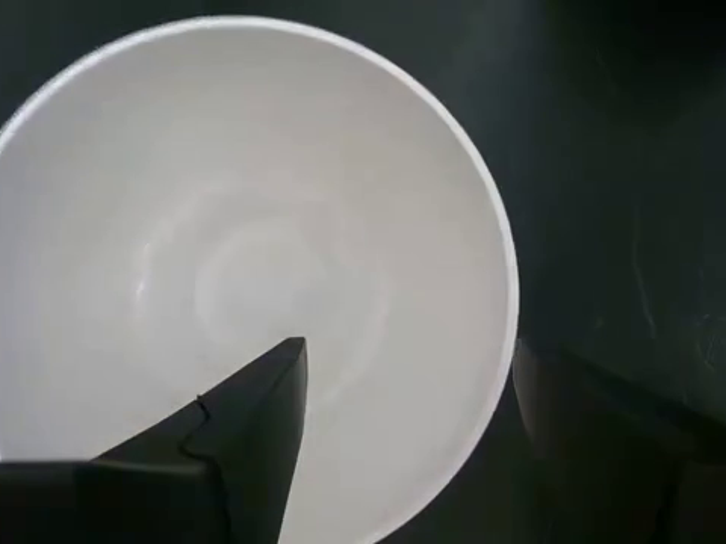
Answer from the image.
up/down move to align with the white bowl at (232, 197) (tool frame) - Up: 17 mm
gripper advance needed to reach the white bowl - 108 mm
